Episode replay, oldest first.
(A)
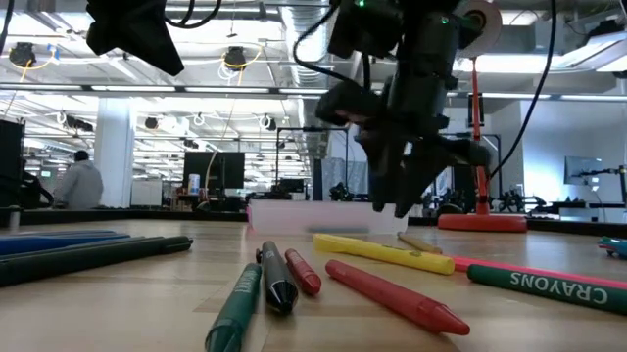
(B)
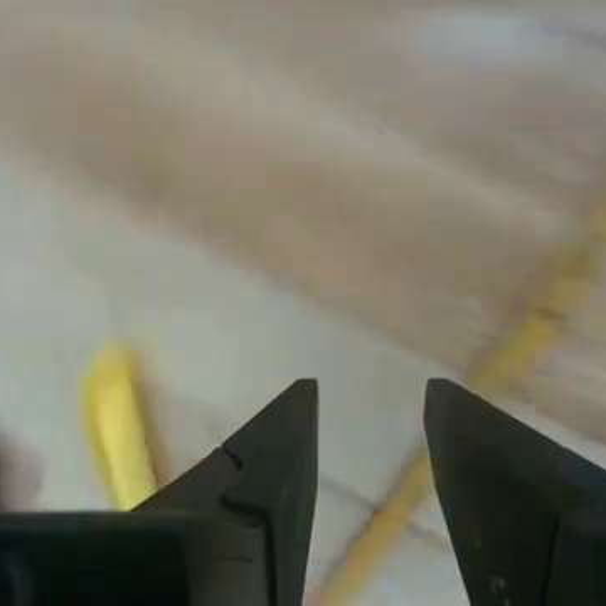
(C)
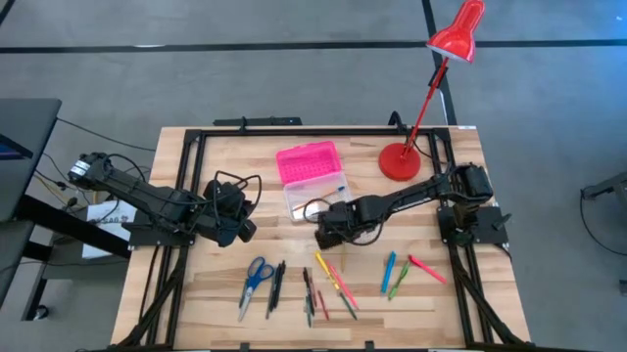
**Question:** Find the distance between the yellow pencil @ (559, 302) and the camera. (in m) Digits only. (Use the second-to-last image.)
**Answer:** 0.126

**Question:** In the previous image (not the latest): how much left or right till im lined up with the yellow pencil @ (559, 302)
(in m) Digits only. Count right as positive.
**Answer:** 0.045

